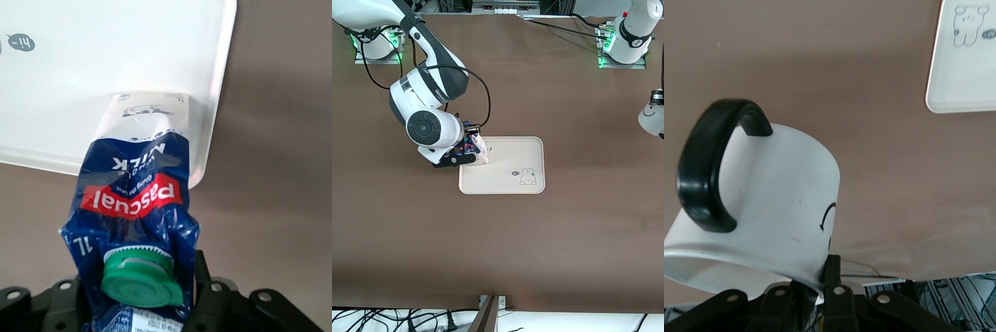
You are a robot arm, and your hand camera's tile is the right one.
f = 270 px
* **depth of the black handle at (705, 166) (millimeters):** 94
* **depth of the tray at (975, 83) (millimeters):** 507
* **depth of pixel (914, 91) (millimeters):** 508
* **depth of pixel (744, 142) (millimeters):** 143
